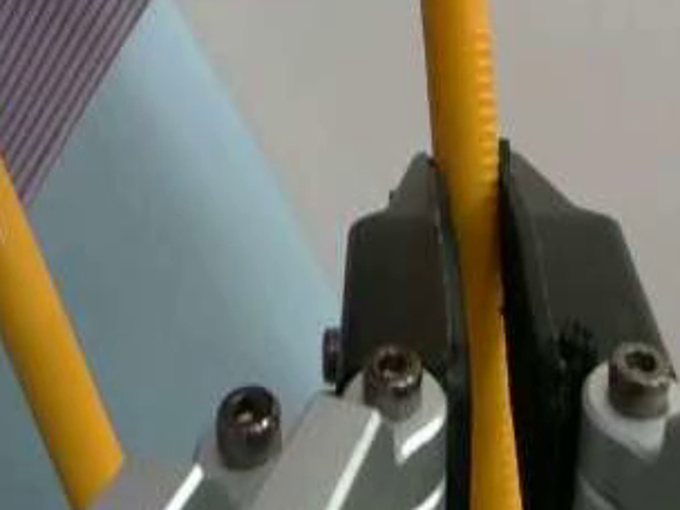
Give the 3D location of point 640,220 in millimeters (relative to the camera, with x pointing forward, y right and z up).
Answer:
(543, 233, 20)

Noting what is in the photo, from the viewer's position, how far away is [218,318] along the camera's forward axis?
19.04 inches

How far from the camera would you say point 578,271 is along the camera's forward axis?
0.340ft

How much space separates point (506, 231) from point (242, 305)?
0.384 m

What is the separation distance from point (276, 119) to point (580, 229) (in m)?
0.437

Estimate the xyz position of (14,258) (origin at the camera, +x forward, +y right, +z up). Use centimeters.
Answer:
(13.6, -5.8, 0.0)

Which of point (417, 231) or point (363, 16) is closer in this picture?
point (417, 231)

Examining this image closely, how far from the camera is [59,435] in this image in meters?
0.138

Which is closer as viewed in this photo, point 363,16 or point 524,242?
point 524,242

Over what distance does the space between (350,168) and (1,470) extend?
275mm

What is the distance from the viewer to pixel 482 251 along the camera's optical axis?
0.418 feet

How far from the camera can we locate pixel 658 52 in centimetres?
51.9

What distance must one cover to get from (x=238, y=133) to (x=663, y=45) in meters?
0.318

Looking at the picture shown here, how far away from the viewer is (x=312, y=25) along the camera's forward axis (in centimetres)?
52.2

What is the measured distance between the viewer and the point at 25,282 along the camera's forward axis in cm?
13.7

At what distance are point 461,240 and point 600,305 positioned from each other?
0.034 m

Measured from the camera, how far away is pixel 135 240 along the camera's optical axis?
0.469 m

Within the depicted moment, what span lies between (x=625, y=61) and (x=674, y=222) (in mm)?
102

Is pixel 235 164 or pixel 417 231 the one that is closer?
pixel 417 231

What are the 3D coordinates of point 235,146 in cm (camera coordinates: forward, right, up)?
(52.9, -7.3, 5.9)

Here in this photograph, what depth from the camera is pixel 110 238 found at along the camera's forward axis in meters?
0.467
